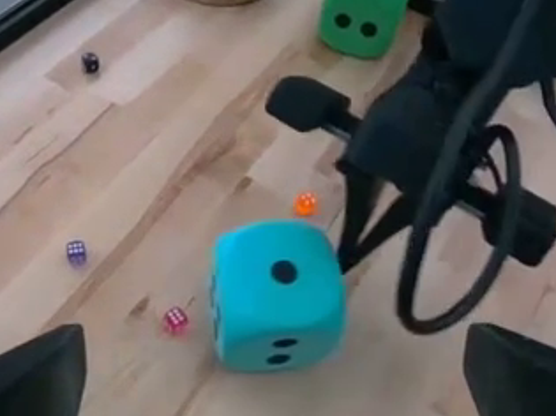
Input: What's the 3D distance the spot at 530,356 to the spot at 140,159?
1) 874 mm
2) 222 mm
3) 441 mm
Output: 3
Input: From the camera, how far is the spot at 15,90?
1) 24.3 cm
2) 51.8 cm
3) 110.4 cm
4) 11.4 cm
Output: 2
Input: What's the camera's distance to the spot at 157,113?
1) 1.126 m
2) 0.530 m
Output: 2
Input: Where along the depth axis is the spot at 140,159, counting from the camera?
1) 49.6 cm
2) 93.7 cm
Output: 1
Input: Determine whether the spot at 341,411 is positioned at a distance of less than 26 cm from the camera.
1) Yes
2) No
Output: 2
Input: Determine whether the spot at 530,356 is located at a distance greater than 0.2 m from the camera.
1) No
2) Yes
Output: 1
